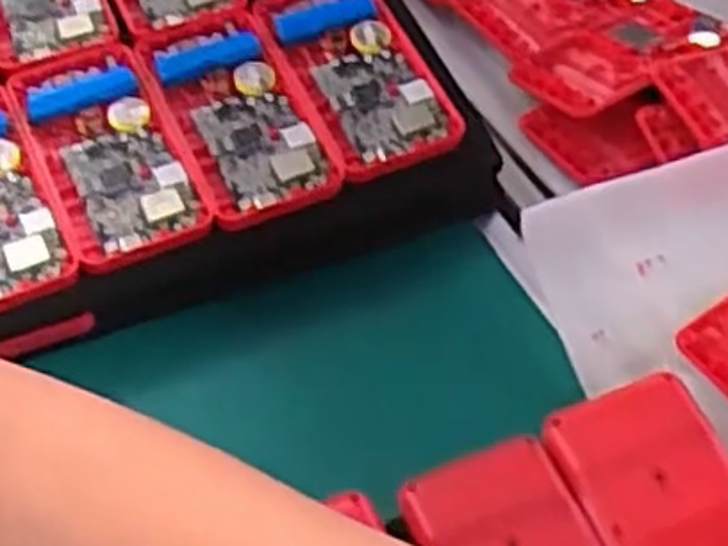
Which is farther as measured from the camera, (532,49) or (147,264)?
(532,49)

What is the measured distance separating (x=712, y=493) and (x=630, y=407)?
0.146ft

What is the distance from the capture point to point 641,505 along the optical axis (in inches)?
17.75

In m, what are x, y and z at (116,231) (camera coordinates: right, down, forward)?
(-0.107, -0.018, 0.509)

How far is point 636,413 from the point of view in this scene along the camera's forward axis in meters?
0.471

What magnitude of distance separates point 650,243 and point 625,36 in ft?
0.474

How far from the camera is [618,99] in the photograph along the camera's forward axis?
596mm

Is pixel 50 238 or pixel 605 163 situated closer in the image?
pixel 50 238

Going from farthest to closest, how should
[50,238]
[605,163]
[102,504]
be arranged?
[605,163] > [50,238] > [102,504]

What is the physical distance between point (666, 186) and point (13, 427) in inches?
12.47

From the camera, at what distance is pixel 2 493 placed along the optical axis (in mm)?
358

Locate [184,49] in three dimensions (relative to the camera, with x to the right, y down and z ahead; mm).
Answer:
(-86, -107, 558)

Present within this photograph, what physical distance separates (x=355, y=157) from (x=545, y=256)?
9.5cm

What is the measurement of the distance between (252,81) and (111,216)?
0.098 meters

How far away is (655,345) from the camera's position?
1.679 feet

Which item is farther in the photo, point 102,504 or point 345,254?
point 345,254

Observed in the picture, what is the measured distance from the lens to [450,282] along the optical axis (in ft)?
1.805

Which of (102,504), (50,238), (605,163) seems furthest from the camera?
(605,163)

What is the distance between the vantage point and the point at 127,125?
53.8cm

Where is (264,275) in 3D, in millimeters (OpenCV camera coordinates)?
(-45, 1, 536)

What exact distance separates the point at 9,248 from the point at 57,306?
32 mm

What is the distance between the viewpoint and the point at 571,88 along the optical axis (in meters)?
0.601

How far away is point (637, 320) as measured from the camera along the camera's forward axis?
523 mm
